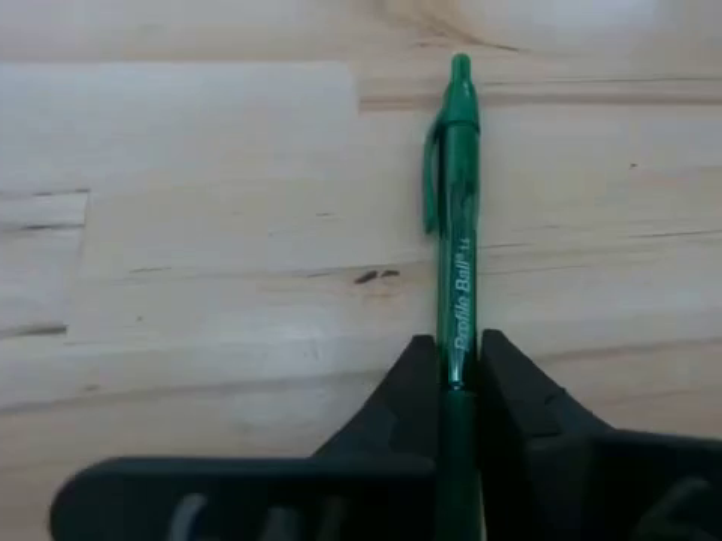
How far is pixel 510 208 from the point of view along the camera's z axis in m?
0.10

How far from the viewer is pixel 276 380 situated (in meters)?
0.09

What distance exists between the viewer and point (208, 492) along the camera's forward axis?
0.118 ft

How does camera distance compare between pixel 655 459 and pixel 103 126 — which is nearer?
pixel 655 459

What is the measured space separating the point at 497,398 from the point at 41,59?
12.0cm

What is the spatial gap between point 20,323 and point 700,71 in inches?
6.48

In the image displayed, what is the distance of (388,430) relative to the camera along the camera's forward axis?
0.209 ft

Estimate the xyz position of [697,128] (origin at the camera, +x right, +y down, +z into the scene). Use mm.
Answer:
(83, -35, 113)

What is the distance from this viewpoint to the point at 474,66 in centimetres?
11.6

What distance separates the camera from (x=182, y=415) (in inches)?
3.38

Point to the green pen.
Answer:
[459, 212]

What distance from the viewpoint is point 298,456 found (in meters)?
0.08

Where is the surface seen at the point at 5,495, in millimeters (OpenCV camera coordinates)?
(-57, 36, 81)

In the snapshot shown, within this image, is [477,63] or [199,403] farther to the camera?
[477,63]

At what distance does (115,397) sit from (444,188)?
0.07m

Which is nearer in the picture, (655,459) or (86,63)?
(655,459)

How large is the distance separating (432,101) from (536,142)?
0.03 meters

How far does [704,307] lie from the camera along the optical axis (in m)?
0.10
